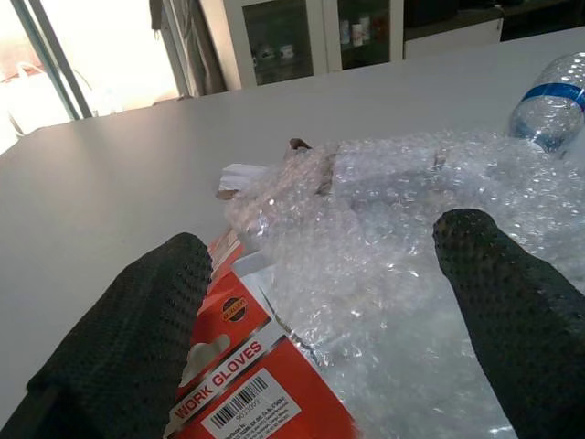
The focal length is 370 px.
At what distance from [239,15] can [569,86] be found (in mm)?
1099

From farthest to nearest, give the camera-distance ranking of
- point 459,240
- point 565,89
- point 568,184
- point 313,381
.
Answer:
point 565,89, point 568,184, point 313,381, point 459,240

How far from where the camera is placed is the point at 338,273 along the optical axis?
142 mm

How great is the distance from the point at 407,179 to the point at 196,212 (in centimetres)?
17.1

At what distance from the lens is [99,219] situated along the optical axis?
0.299m

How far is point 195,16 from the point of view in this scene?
1.374m

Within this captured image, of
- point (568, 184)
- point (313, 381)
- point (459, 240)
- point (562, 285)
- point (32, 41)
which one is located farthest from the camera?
point (32, 41)

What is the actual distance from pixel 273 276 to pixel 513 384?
0.096 metres

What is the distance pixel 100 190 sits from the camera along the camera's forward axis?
0.348m

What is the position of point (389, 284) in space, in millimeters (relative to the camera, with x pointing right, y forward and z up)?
(34, 133, -24)

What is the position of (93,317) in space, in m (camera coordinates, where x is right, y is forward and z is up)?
(-0.035, 0.063, -0.017)

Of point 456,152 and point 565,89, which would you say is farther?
point 565,89

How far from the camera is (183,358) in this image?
8.4 cm

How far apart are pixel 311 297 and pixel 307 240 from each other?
3.2 cm

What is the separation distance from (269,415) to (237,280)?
0.045 metres

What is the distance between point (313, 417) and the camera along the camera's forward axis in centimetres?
11.8

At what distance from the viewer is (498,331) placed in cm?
7.2

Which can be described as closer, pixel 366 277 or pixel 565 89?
pixel 366 277

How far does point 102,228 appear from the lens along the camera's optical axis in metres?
0.285

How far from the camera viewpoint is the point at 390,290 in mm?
131

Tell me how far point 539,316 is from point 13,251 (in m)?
0.327

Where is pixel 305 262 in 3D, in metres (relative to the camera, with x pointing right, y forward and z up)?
(0.004, 0.151, -0.017)

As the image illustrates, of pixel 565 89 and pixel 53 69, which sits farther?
pixel 53 69
